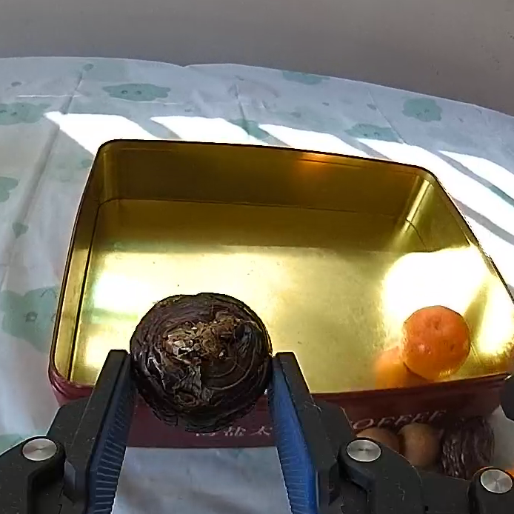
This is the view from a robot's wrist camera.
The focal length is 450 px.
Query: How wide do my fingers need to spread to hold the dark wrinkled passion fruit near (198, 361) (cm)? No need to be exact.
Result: 4
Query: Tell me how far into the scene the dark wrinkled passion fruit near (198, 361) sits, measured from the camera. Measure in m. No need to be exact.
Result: 0.11
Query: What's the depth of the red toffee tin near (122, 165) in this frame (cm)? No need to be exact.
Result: 29
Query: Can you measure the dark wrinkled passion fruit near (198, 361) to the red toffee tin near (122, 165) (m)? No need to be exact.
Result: 0.21
